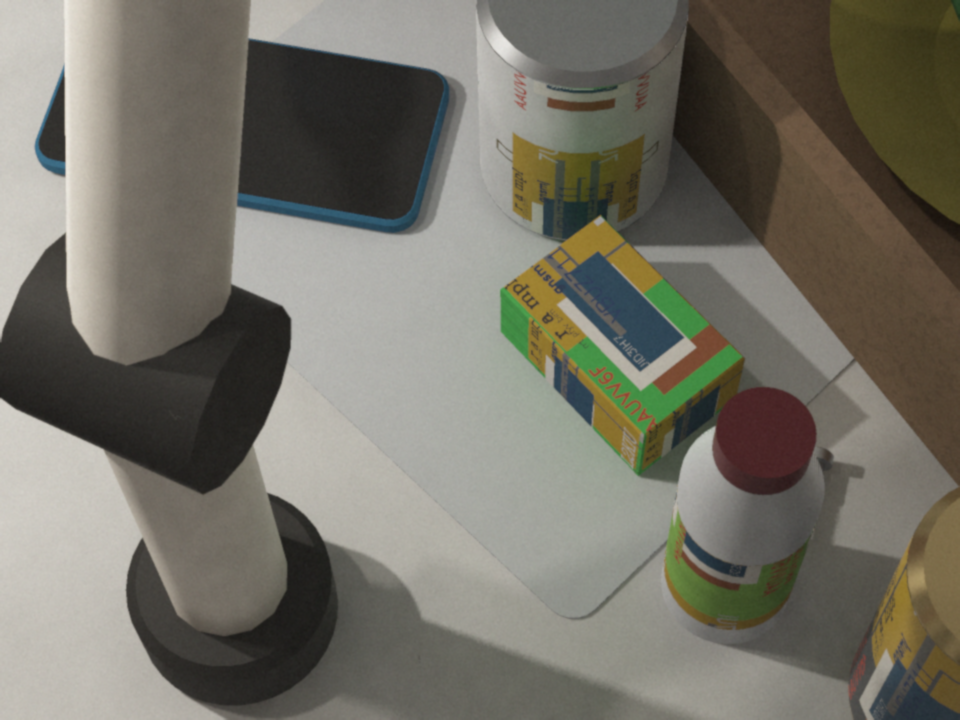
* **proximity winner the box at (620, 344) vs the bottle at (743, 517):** bottle
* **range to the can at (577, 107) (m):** 0.679
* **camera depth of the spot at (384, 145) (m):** 0.775
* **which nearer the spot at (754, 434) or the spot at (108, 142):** spot at (108, 142)
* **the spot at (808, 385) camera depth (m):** 0.734
